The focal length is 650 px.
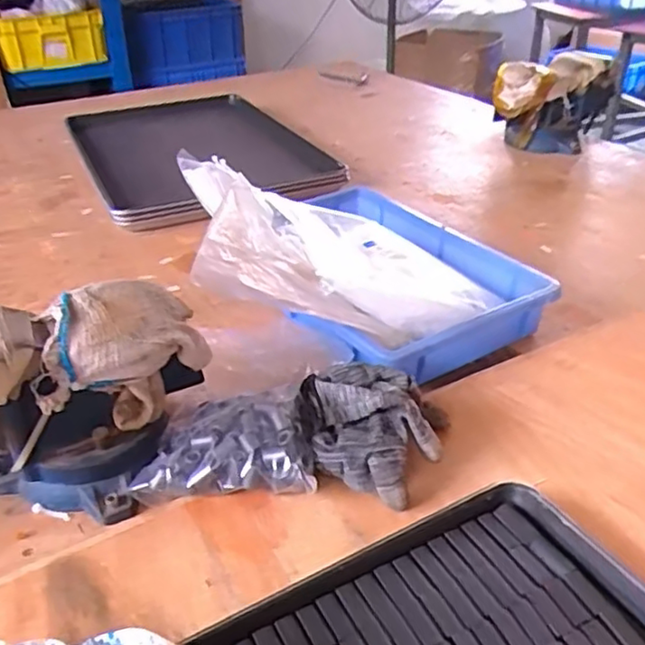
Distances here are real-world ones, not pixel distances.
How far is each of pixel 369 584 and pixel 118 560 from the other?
0.181m

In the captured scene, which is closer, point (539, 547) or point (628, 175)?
point (539, 547)

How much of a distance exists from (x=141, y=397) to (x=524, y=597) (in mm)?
321

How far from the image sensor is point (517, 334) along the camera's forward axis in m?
0.705

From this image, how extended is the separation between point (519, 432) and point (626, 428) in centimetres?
9.6

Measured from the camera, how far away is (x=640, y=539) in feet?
1.601

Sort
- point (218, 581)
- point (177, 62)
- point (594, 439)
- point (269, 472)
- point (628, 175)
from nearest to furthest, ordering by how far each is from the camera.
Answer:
point (218, 581) → point (269, 472) → point (594, 439) → point (628, 175) → point (177, 62)

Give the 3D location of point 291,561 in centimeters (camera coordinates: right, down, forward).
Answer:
(-2.3, 17.2, 46.6)

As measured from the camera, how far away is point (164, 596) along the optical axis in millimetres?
436

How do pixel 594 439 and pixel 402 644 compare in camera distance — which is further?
pixel 594 439

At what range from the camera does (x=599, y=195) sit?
3.508ft

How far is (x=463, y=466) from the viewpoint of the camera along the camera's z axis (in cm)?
54.5

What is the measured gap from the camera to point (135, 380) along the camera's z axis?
0.516 metres

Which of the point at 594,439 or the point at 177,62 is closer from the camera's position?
the point at 594,439

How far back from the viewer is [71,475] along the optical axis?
1.688 feet

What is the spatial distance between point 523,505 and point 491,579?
7.1 centimetres

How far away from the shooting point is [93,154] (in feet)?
4.010

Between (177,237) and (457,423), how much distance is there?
1.752 ft

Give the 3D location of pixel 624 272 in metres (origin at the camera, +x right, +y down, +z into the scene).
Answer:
(0.394, -0.065, 0.858)

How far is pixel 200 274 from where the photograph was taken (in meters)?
0.604

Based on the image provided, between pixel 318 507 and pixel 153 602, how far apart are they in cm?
13.9

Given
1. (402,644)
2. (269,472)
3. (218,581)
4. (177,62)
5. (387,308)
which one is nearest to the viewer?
(402,644)

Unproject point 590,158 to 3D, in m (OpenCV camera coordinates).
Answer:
(0.490, -0.300, 1.206)
